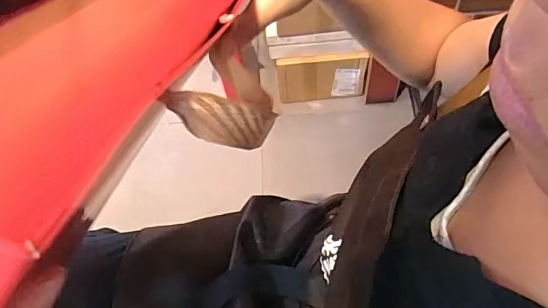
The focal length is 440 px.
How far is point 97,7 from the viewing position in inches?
8.00

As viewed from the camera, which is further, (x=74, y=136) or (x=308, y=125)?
(x=308, y=125)

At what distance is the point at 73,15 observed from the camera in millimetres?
184

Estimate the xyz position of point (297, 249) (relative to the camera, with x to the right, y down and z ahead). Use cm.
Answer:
(2.8, 11.2, 52.7)

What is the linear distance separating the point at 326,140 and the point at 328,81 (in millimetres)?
187

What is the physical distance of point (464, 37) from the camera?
0.435 m

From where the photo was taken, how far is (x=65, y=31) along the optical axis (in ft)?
0.565

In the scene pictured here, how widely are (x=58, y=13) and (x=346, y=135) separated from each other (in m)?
1.228

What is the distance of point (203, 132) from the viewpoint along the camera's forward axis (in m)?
0.182

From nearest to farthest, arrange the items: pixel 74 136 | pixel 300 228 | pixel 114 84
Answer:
pixel 74 136 → pixel 114 84 → pixel 300 228

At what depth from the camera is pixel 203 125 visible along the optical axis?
180 mm

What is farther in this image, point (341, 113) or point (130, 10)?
point (341, 113)

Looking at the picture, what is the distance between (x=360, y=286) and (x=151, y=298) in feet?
1.001

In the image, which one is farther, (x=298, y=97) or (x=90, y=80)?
(x=298, y=97)

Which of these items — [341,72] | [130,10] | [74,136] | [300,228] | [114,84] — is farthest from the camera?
[341,72]

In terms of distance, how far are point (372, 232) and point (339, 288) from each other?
5.2 cm

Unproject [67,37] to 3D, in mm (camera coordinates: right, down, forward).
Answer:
(-79, -45, 171)

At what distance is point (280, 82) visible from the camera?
1.339 metres

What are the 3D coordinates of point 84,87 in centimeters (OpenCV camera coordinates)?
(-6.7, -2.4, 15.8)

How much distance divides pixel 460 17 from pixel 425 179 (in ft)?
0.899

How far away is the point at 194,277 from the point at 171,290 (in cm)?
2.9

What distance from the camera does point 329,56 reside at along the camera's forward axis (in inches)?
51.55

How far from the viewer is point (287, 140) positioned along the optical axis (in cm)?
134.6
